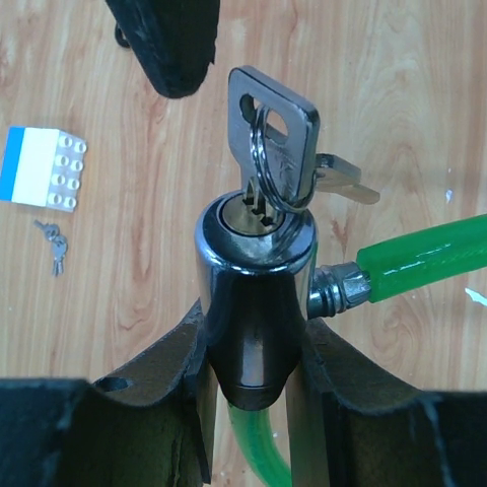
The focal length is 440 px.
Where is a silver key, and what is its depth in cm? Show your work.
Pixel: (59, 244)
Edge pixels: (59, 234), (59, 275)
Apparent size = 275 - 234 = 41 px
True size: about 3.5 cm
Distance = focal length * true size / apparent size = 440 * 3.5 / 41 = 37.6 cm
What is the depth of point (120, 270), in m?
0.358
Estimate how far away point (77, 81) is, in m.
0.393
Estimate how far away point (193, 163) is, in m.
0.341
